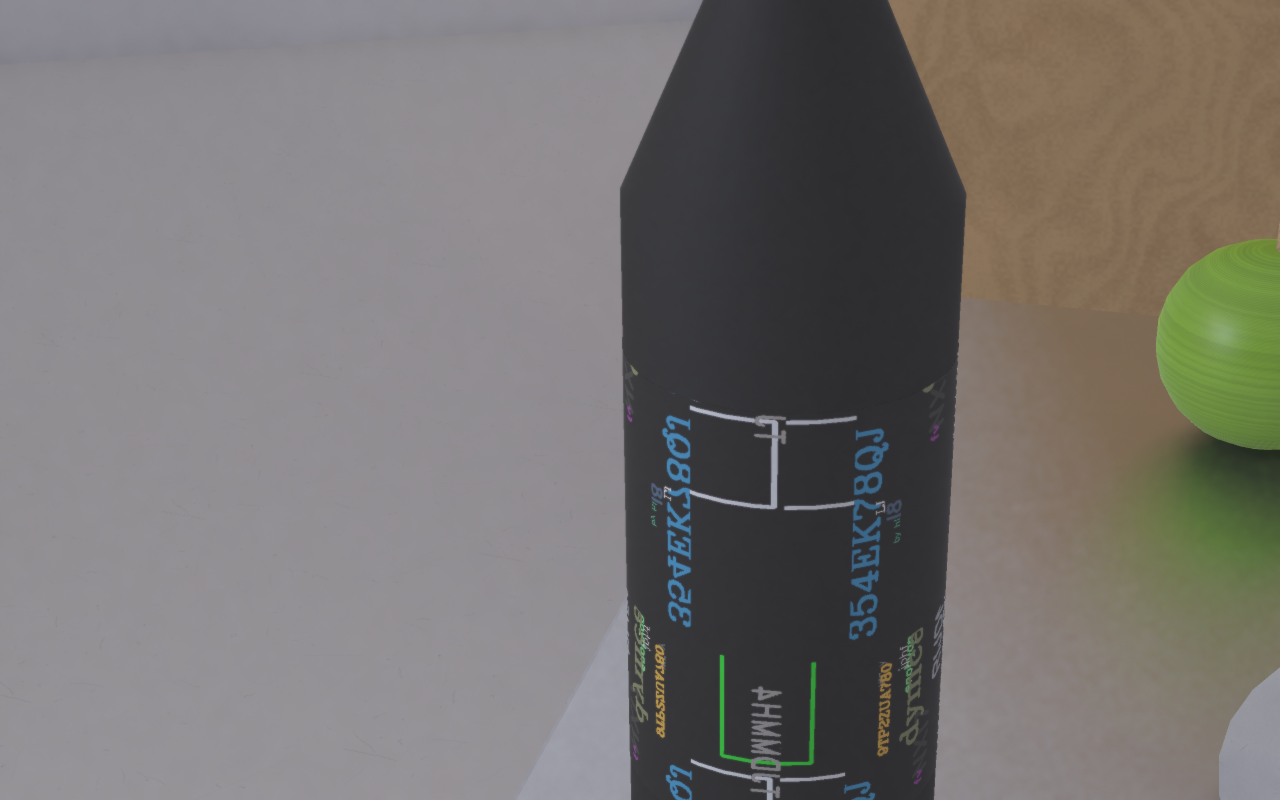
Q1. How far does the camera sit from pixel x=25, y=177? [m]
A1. 3.48 m.

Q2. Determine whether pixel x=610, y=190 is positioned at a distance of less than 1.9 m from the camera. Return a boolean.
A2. False

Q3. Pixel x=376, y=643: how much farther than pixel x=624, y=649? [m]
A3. 1.57 m.

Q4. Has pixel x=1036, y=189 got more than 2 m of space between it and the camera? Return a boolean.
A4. False

